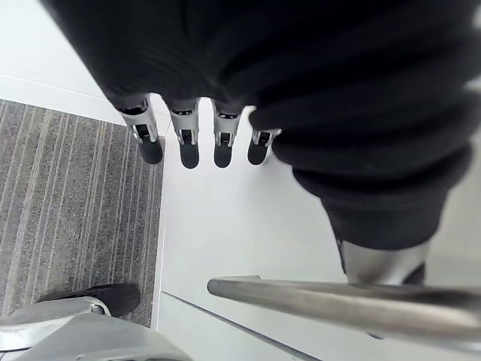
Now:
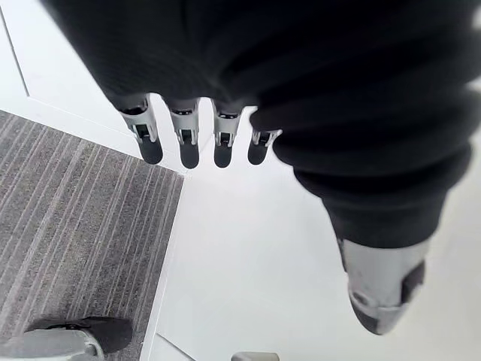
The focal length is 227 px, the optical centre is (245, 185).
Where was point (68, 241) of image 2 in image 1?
[56, 217]
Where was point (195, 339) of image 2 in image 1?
[191, 289]
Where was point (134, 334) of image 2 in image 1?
[142, 296]
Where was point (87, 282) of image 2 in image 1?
[85, 255]
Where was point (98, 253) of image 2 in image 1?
[90, 225]
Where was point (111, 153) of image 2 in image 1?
[81, 121]
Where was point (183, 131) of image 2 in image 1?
on the gripper
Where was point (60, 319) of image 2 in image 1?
[66, 292]
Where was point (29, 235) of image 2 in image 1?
[15, 216]
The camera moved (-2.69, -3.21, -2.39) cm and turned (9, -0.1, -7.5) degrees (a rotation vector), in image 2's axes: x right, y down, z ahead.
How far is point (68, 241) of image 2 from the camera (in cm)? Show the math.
Match in image 1: (56, 217)
Lens distortion: small
Without the rotation = (56, 217) rotated by (-9, 0.1, 7.5) degrees = (47, 228)
Disparity in x = 47 - 68 = -21 px
Pixels from centre = 47 - 245 = -198 px
Depth = (focal length · move right - pixels from centre · move ahead) / disparity = (227 · (-2.69) - (-198) · (-2.39)) / (-21) = (-610.63 - 473.22) / (-21) = -1083.85 / (-21) = 51.6 cm
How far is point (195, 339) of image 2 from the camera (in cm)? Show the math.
Match in image 1: (191, 289)
Lens distortion: small
Without the rotation = (191, 289) rotated by (-9, 0.1, 7.5) degrees = (170, 327)
Disparity in x = 170 - 195 = -25 px
Pixels from centre = 170 - 245 = -75 px
Depth = (focal length · move right - pixels from centre · move ahead) / disparity = (227 · (-2.69) - (-75) · (-2.39)) / (-25) = (-610.63 - 179.25) / (-25) = -789.88 / (-25) = 31.6 cm
